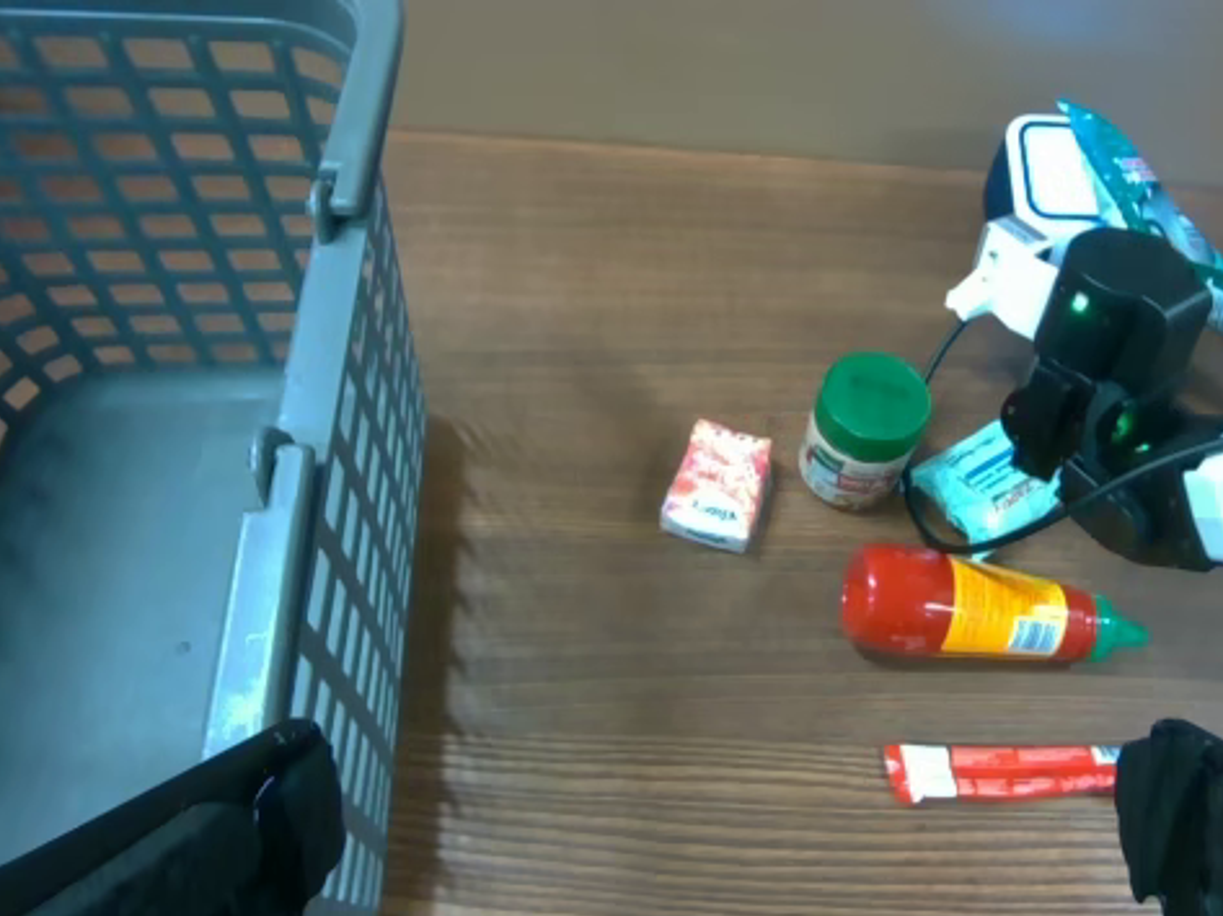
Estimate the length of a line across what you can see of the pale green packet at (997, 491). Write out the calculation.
Actual size ≈ 6.7 cm
Opposite edges: (956, 446), (1028, 524)
Size in pixels = √((1028 - 956)² + (524 - 446)²) = 106 px
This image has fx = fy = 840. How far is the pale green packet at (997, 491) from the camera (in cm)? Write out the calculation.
Depth = focal length · actual size / size in pixels = 840 · 6.7 / 106 = 53.1 cm
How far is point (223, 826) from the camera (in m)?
0.076
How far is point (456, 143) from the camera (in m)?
0.703
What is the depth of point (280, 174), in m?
0.418
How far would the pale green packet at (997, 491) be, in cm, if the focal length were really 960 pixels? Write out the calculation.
Depth = focal length · actual size / size in pixels = 960 · 6.7 / 106 = 60.7 cm
